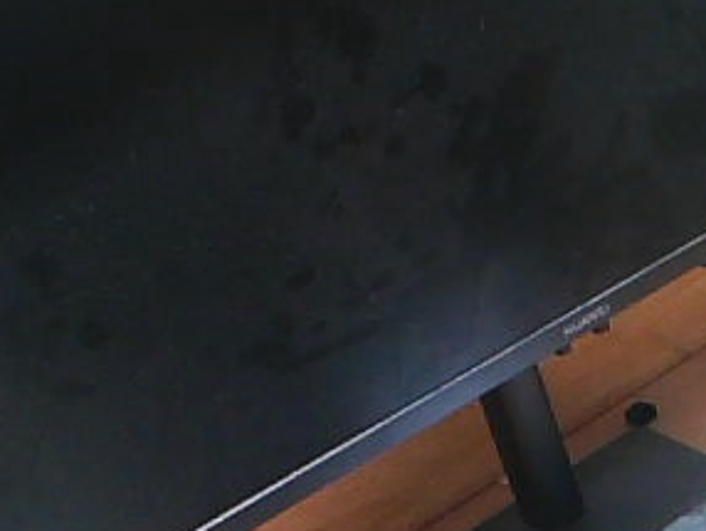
How long would a straight line from the spot at <297, 8> to the spot at <628, 132> be? (Unit: inches)
around 6.3 inches
How long would a straight line from the spot at <694, 156> to the spot at <13, 134> be? (Unit: inches)
around 11.6 inches
How long would a straight line from the spot at <87, 388> to the spot at <702, 253> be? (Unit: inches)
around 11.2 inches
How far does the spot at <243, 342> lie from the point of view of this shot? (Unit: inches)
around 18.5 inches
Tell me if the spot at <13, 134> is beyond 8.6 inches from the camera. Yes or no?
yes
From this vantage point, how far off is the spot at <87, 388>? (Unit: inches)
around 17.7 inches
The spot at <702, 253> is how far from the camera? (Unit: inches)
around 21.9 inches
